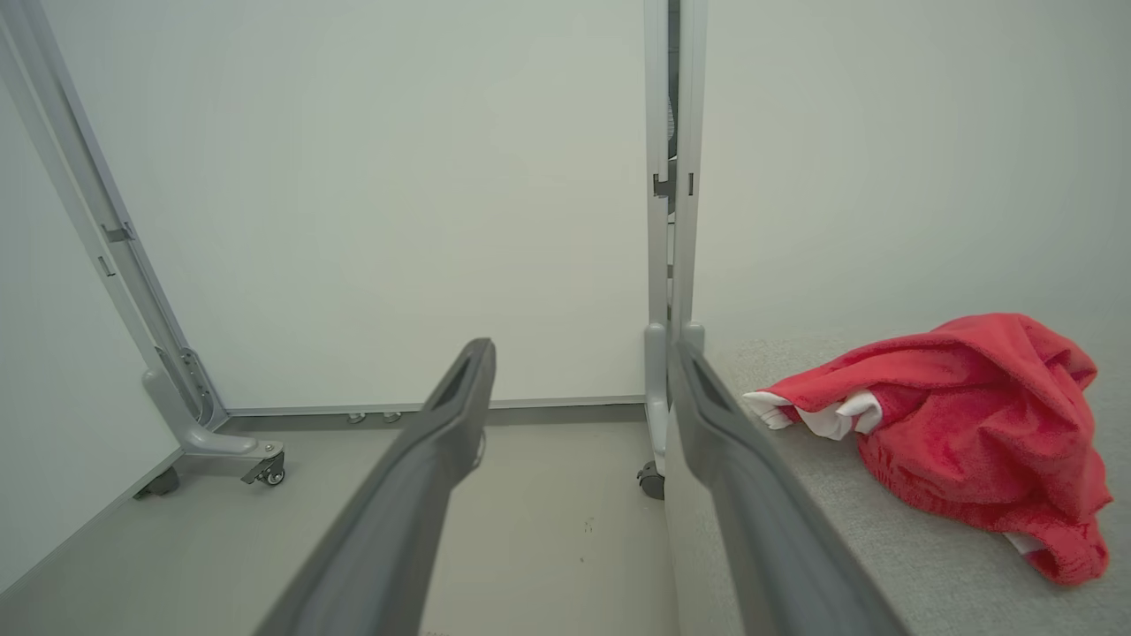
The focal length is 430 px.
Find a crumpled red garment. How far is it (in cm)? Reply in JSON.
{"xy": [973, 441], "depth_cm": 22.0}
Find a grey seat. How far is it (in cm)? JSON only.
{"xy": [919, 551], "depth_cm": 23.9}
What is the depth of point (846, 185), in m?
0.670
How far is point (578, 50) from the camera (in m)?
0.626
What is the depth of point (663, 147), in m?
0.675
